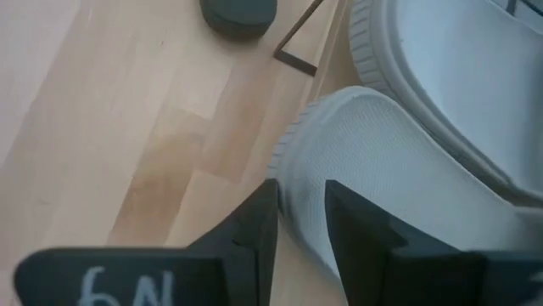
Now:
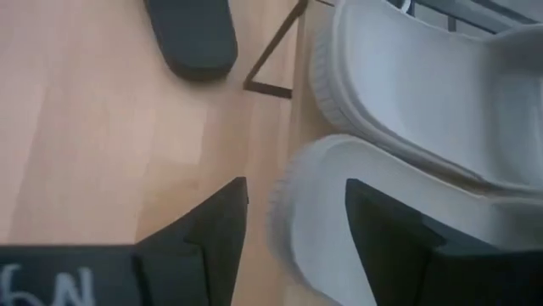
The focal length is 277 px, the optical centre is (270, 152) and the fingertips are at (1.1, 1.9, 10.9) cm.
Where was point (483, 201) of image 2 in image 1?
[507, 207]
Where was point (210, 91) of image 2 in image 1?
[240, 53]
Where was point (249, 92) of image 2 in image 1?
[276, 60]
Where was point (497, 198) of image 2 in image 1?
[523, 207]
